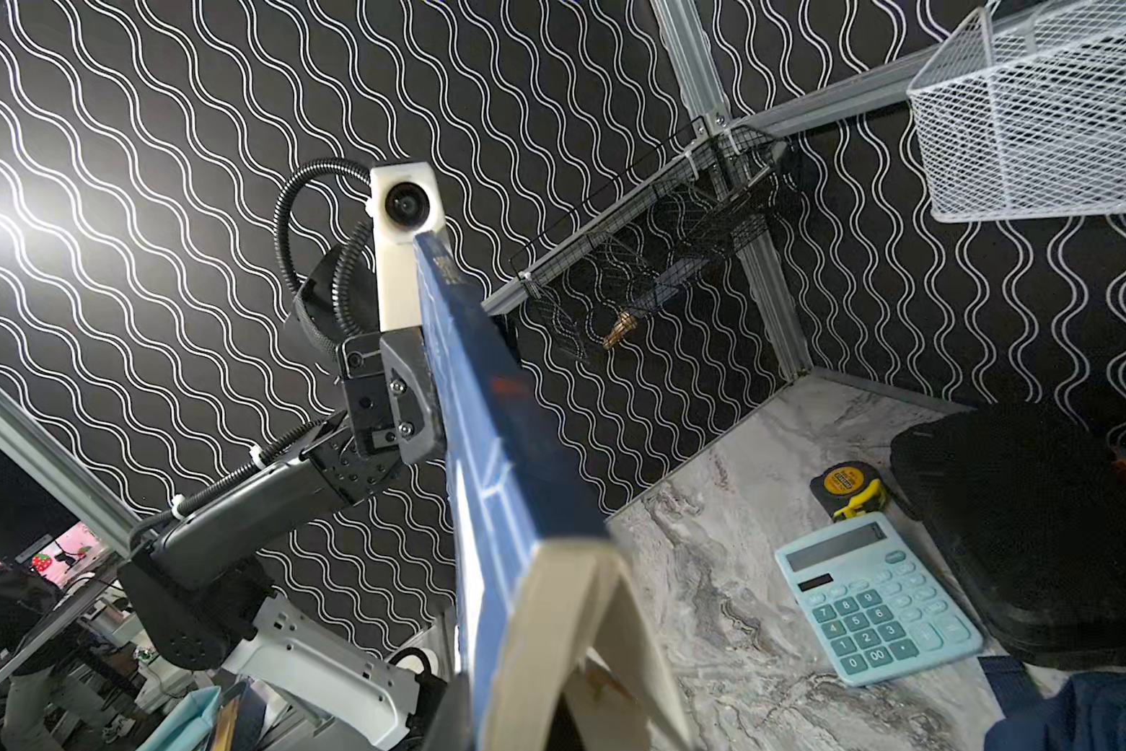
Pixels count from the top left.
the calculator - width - 12.1cm.
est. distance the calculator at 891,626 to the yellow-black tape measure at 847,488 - 17.3cm.
